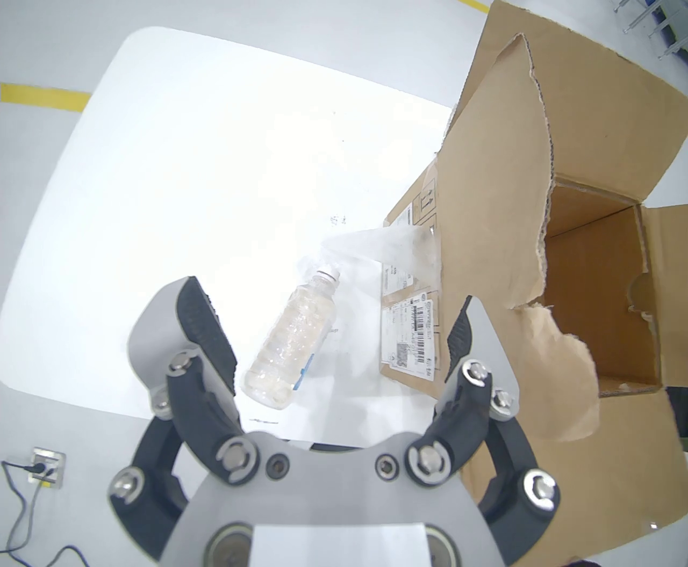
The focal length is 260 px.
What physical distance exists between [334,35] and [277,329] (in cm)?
155.4

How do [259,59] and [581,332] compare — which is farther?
[259,59]

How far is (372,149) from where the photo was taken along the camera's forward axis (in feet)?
1.390

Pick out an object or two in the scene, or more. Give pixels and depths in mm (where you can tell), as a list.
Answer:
- worktop [214, 160]: 370 mm
- clear bottle [294, 344]
- cardboard box [592, 259]: 317 mm

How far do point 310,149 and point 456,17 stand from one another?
188.2 cm

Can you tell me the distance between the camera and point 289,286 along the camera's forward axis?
1.189 feet

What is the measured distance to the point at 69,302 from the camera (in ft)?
1.002

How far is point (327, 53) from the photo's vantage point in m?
1.167

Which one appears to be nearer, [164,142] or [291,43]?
[164,142]

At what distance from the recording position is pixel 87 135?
34.1cm

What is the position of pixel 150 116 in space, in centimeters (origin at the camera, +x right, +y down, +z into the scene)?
(-27.5, -25.2, 36.2)

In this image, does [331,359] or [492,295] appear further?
[331,359]

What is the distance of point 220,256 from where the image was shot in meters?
0.350

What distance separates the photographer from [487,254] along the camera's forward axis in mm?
145

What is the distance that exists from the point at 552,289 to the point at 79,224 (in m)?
0.673

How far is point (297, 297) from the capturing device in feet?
1.099

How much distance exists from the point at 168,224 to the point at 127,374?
200 mm

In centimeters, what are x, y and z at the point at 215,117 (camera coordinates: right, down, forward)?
(-18.3, -25.8, 38.2)
